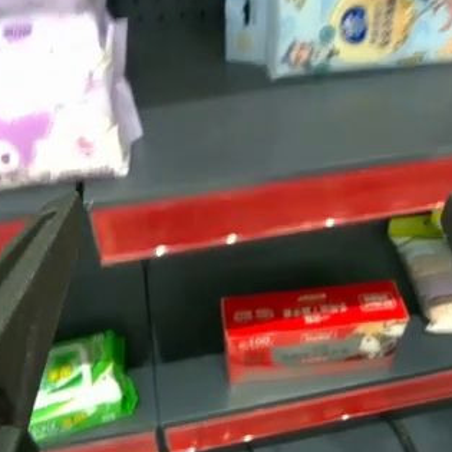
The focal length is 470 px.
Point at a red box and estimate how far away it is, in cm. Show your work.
Location: (325, 329)
Edge pixels: (225, 341), (407, 321)
Apparent size = √((407 − 225)² + (341 − 321)²) = 183 px
Actual size ≈ 23.5 cm
Depth = focal length × actual size ÷ apparent size = 470 × 23.5 ÷ 183 = 60.4 cm
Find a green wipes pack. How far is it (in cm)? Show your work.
Location: (85, 396)
Edge pixels: (64, 344), (88, 426)
Apparent size = √((88 − 64)² + (426 − 344)²) = 85 px
Actual size ≈ 11.8 cm
Depth = focal length × actual size ÷ apparent size = 470 × 11.8 ÷ 85 = 65.2 cm
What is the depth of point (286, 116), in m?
0.408
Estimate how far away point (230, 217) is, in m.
0.352
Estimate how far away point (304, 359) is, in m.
0.640
